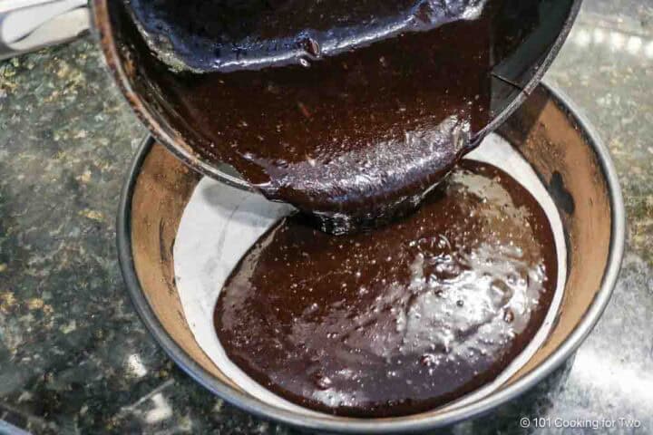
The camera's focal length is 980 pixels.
**Question:** What distance separates the white parchment paper from the camera (cm)? Number only.
**Answer:** 57.6

**Question:** distance from the white parchment paper seen at (252, 216) to point (590, 59) (cm)? Number only.
**Answer:** 22.9

**Question:** Is it point (590, 59) or point (251, 143) that's closer to the camera?
**Answer:** point (251, 143)

**Question:** What's the range from the camera to point (542, 259) (cm)? Number only.
**Answer:** 52.6

**Question:** Say the depth of point (71, 283). I need it in cm. Number only.
**Answer:** 53.2

